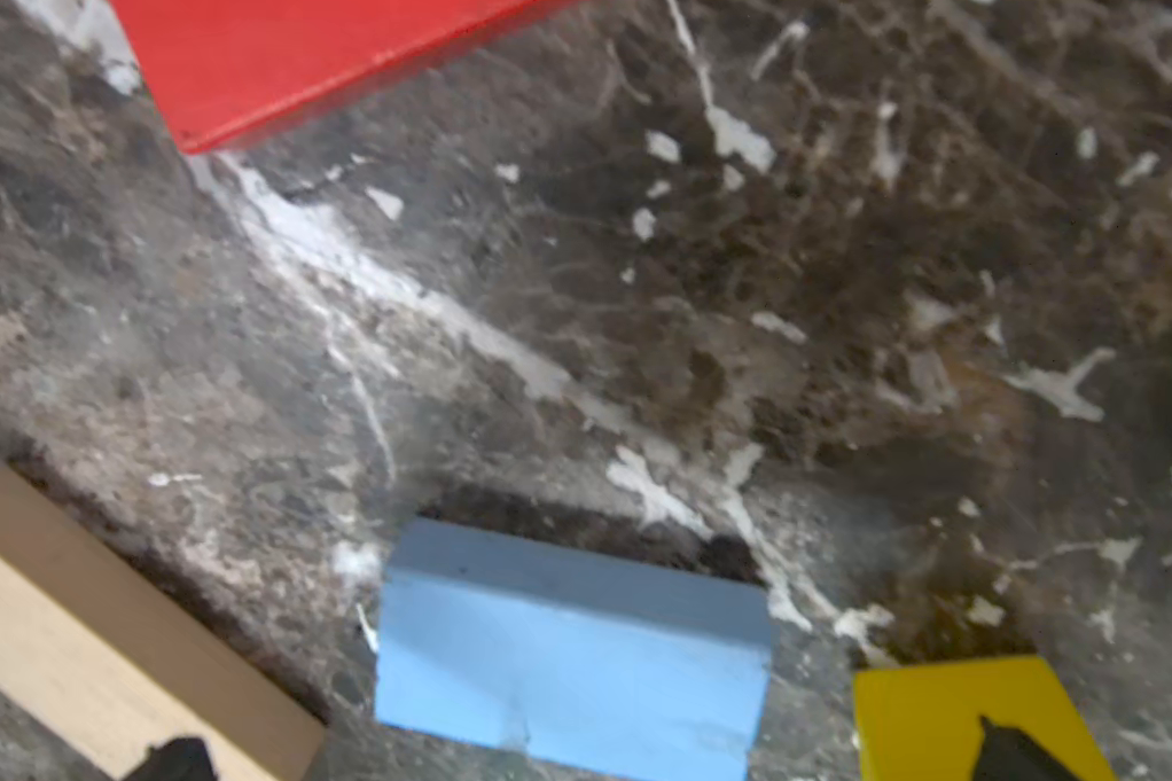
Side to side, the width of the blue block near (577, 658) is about 1.2 inches.
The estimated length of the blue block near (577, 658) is 2.4 inches.
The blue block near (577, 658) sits 4.6 inches from the camera.
